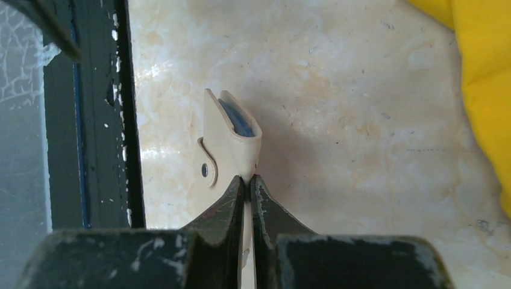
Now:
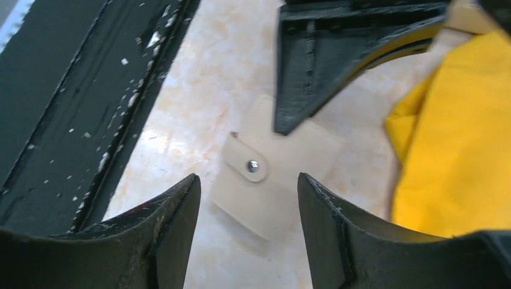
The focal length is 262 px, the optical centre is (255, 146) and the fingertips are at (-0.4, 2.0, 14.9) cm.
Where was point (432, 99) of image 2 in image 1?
out of view
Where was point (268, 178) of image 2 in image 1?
[217, 181]
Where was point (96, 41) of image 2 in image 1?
[85, 123]
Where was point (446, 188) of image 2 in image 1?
out of view
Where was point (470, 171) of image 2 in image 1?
out of view
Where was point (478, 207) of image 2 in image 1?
out of view
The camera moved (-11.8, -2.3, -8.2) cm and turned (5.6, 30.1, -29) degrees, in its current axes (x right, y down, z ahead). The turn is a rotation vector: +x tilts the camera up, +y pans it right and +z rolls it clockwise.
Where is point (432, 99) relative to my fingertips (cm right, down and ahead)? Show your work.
Same point in image 1: out of view, so can't triangulate
Depth ≈ 26.7 cm
Right of the camera ≈ 18.3 cm
Down from the camera ≈ -4.9 cm
Offset = (right, down, depth) - fingertips = (18.3, -4.9, 26.7) - (-0.4, 2.0, 14.9) = (18.7, -6.9, 11.8) cm
Between the fingers? no
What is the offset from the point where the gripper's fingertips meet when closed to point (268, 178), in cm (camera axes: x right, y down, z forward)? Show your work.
Same point in image 1: (217, 181)
Lens distortion: small
Corrected for the turn = (217, 181) rotated by (-5.6, -30.1, 29) degrees = (27, 149)
Disparity in x = 27 - 268 = -241 px
Pixels from centre = 27 - 255 = -228 px
Depth = (focal length · move right - pixels from centre · move ahead) / disparity = (262 · (-11.8) - (-228) · (-8.2)) / (-241) = (-3091.6 - 1869.6) / (-241) = -4961.2 / (-241) = 20.6 cm
Right of the camera = (x - centre x) · depth / focal length = (268 - 255) · 20.6 / 262 = 1.0 cm
Down from the camera = (y - centre y) · depth / focal length = (178 - 146) · 20.6 / 262 = 2.5 cm
Offset = (right, down, depth) - fingertips = (1.0, 2.5, 20.6) - (-0.4, 2.0, 14.9) = (1.4, 0.5, 5.7) cm
Between the fingers? no
